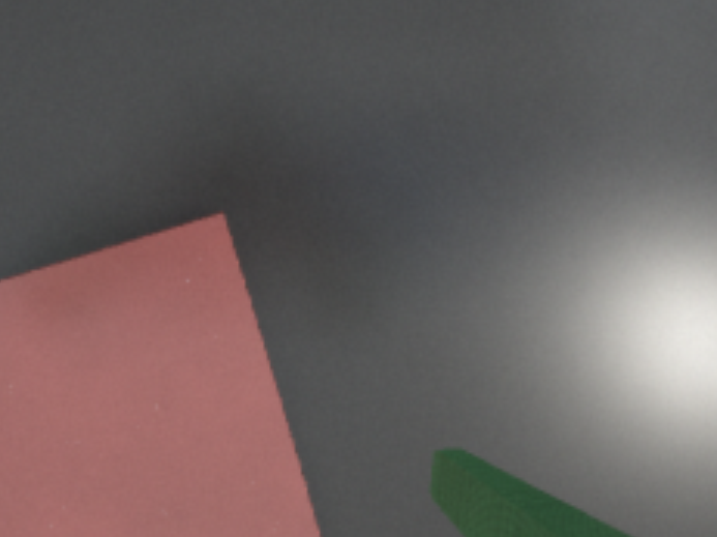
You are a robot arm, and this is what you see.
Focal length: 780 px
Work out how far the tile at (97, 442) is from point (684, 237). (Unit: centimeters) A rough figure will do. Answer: 17 centimeters
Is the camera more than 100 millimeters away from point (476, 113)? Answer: Yep
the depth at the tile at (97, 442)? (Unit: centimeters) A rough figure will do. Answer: 19 centimeters
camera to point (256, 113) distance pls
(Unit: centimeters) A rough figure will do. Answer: 19 centimeters
